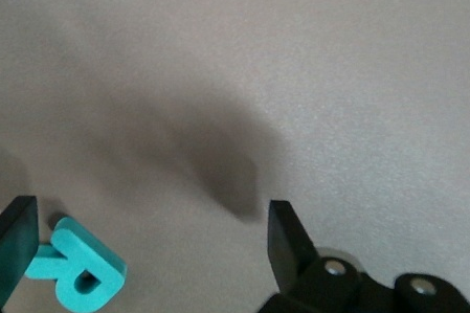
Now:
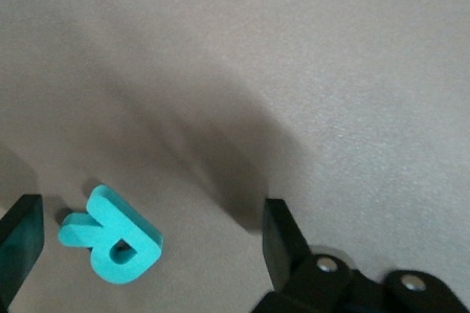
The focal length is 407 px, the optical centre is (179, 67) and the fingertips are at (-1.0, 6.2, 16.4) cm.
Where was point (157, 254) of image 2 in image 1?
[120, 283]
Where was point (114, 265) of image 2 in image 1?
[79, 295]
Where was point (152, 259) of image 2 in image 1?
[115, 288]
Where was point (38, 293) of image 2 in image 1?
out of view
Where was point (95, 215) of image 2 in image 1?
[60, 247]
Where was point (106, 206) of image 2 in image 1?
[70, 239]
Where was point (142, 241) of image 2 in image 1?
[106, 271]
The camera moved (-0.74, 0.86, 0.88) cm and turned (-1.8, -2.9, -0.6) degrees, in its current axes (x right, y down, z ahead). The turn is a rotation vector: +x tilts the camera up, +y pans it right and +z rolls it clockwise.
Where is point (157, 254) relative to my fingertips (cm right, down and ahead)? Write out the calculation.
Match in image 1: (120, 283)
Lens distortion: small
Without the rotation = (120, 283) rotated by (1.8, 2.9, 0.6) degrees = (140, 265)
Parallax in x = 140 - 157 = -17 px
Pixels from centre = 140 - 179 = -39 px
Depth = (focal length * move right - pixels from centre * move ahead) / parallax = (407 * (-0.74) - (-39) * 0.88) / (-17) = (-301.18 - (-34.32)) / (-17) = -266.86 / (-17) = 15.7 cm
Right of the camera = (x - centre x) * depth / focal length = (157 - 179) * 15.7 / 407 = -0.8 cm
Down from the camera = (y - centre y) * depth / focal length = (254 - 67) * 15.7 / 407 = 7.2 cm
From the fingertips = (right, down, depth) - fingertips = (-0.8, 7.2, 15.7) - (-1.0, 6.2, 16.4) = (0.2, 1.0, -0.7) cm
Between the fingers? maybe
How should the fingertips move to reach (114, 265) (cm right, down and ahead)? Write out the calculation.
Match in image 1: (79, 295)
Lens distortion: small, but the shift is too small to rely on once the turn is undone
Depth by eye ≈ 15.1 cm
Right of the camera = (x - centre x) * depth / focal length = (114 - 179) * 15.1 / 407 = -2.4 cm
Down from the camera = (y - centre y) * depth / focal length = (265 - 67) * 15.1 / 407 = 7.3 cm
From the fingertips = (right, down, depth) - fingertips = (-2.4, 7.3, 15.1) - (-1.0, 6.2, 16.4) = (-1.4, 1.1, -1.3) cm
Between the fingers? maybe
